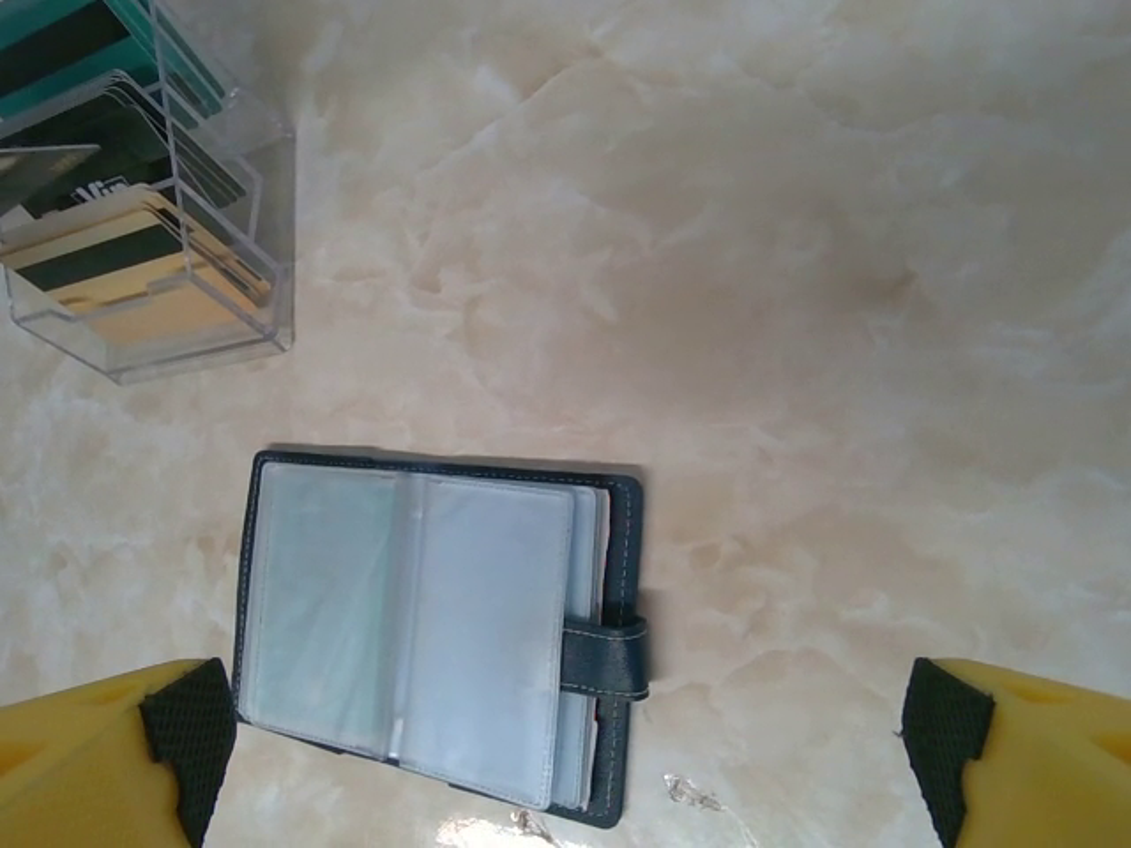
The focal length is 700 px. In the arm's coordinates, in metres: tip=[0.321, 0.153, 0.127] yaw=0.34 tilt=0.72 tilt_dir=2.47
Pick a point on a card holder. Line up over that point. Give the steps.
Card holder: pixel (407, 640)
Where the gripper would land: (738, 609)
Gap right in the image ~ -0.107 m
Gap up in the image ~ -0.013 m
Image right, in the arm's axes = (cos(yaw), sin(yaw)) = (cos(0.34), sin(0.34)) = (0.943, 0.333)
Image up, in the arm's axes = (-sin(yaw), cos(yaw)) = (-0.333, 0.943)
Move = gap right * image right + gap up * image up = -0.107 * (0.943, 0.333) + (-0.013) * (-0.333, 0.943) = (-0.097, -0.048) m
Goal = tip + move = (0.321, 0.153) + (-0.097, -0.048) = (0.224, 0.105) m
Length of the move = sqrt((-0.097)**2 + (-0.048)**2) = 0.108 m
Lined up to begin with (within 0.02 m)? 0.108 >= 0.02, so no
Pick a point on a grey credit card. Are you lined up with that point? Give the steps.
Grey credit card: pixel (29, 168)
Where the gripper would land: (738, 609)
Gap right in the image ~ -0.246 m
Gap up in the image ~ 0.158 m
Image right, in the arm's axes = (cos(yaw), sin(yaw)) = (cos(0.34), sin(0.34)) = (0.943, 0.333)
Image up, in the arm's axes = (-sin(yaw), cos(yaw)) = (-0.333, 0.943)
Move = gap right * image right + gap up * image up = -0.246 * (0.943, 0.333) + 0.158 * (-0.333, 0.943) = (-0.285, 0.067) m
Goal = tip + move = (0.321, 0.153) + (-0.285, 0.067) = (0.036, 0.220) m
Length of the move = sqrt((-0.285)**2 + 0.067**2) = 0.293 m
Lined up (within 0.02 m)? 0.293 >= 0.02, so no
